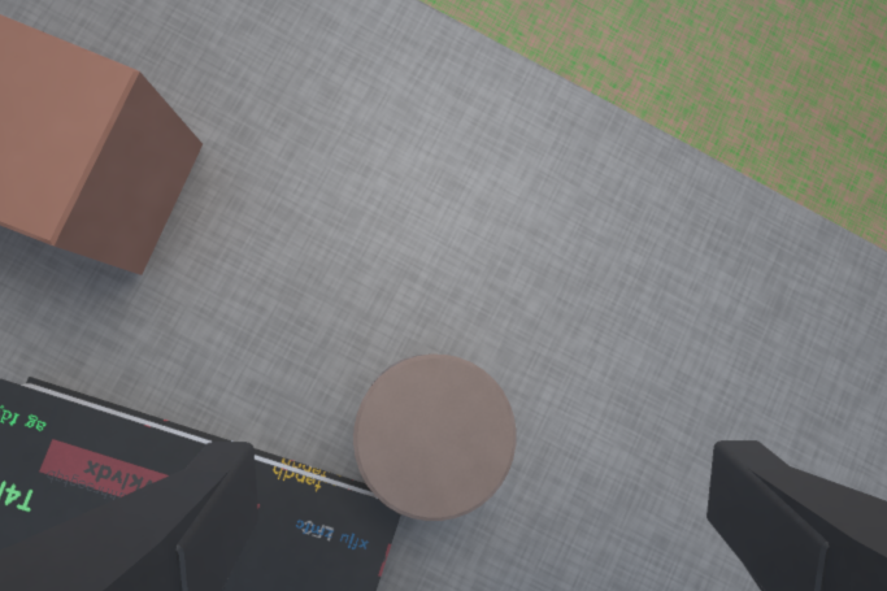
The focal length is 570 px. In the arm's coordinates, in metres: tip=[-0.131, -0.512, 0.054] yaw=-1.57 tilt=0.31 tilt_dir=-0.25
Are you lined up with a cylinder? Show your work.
Cylinder: at (434, 437)
Spot straight below the gripper: (455, 444)
Gap right in the picture ≈ -0.006 m
Gap up in the picture ≈ 0.002 m
Picture right, in the arm's axes = (cos(yaw), sin(yaw)) = (cos(-1.57), sin(-1.57)) = (0.001, -1.000)
Picture up, in the arm's axes = (-sin(yaw), cos(yaw)) = (1.000, 0.001)
Move = gap right * picture right + gap up * picture up = -0.006 * (0.001, -1.000) + 0.002 * (1.000, 0.001) = (0.002, 0.006) m
New position = tip + move = (-0.131, -0.512) + (0.002, 0.006) = (-0.129, -0.506) m
Length of the move = sqrt(0.002^2 + 0.006^2) = 0.006 m
Lined up (within 0.02 m)? 0.006 < 0.02, so yes
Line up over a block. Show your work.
Block: at (73, 144)
Spot straight below the gripper: (455, 444)
Gap right in the picture ≈ -0.104 m
Gap up in the picture ≈ 0.081 m
Picture right, in the arm's axes = (cos(yaw), sin(yaw)) = (cos(-1.57), sin(-1.57)) = (0.001, -1.000)
Picture up, in the arm's axes = (-sin(yaw), cos(yaw)) = (1.000, 0.001)
Move = gap right * picture right + gap up * picture up = -0.104 * (0.001, -1.000) + 0.081 * (1.000, 0.001) = (0.081, 0.104) m
New position = tip + move = (-0.131, -0.512) + (0.081, 0.104) = (-0.050, -0.408) m
Length of the move = sqrt(0.081^2 + 0.104^2) = 0.132 m
Lined up before the move (within 0.02 m)? 0.132 >= 0.02, so no
